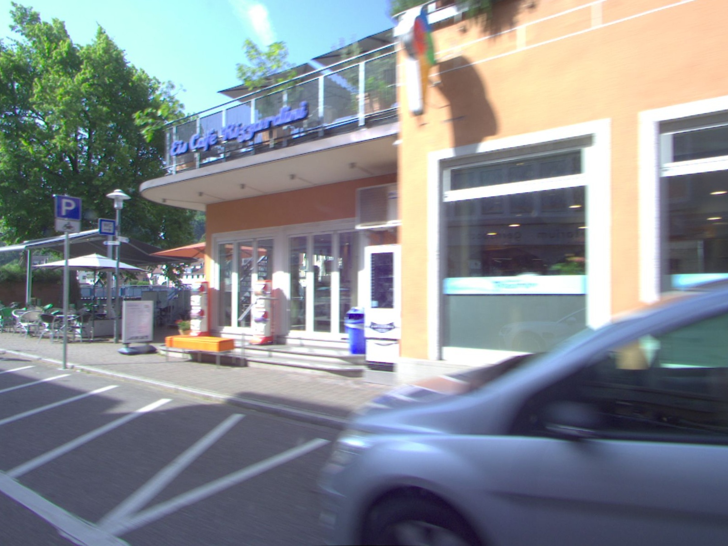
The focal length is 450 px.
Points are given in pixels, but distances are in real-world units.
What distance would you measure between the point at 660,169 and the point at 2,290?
27.5 m

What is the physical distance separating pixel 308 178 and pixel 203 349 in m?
3.65

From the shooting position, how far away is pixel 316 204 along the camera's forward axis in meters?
8.76

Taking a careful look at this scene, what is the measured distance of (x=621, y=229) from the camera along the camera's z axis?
4.65m

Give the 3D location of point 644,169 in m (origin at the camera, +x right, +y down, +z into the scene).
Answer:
(2.86, -1.01, 4.56)

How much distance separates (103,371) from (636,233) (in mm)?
8352

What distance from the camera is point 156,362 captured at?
28.9 ft

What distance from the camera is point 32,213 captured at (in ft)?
58.6

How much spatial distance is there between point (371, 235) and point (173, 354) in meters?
5.06

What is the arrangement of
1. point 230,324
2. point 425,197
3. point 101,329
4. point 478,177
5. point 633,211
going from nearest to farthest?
point 633,211, point 425,197, point 478,177, point 230,324, point 101,329

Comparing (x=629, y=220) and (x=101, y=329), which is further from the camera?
(x=101, y=329)

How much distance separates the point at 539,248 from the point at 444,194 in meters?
6.40

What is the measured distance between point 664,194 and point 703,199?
5.70 meters

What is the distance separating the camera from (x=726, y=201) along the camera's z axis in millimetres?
8654

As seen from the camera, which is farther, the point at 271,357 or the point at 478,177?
the point at 271,357

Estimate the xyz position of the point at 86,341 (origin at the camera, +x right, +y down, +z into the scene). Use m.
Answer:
(-7.99, 1.88, 12.85)

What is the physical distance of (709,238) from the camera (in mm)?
9516

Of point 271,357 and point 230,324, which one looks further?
point 230,324

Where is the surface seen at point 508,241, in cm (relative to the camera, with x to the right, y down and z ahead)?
(395, -82, 1215)

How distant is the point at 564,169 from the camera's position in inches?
271

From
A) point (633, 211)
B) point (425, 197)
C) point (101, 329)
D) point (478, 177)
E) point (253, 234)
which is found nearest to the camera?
point (633, 211)

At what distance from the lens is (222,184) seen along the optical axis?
358 inches

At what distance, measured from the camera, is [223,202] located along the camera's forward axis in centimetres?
1035
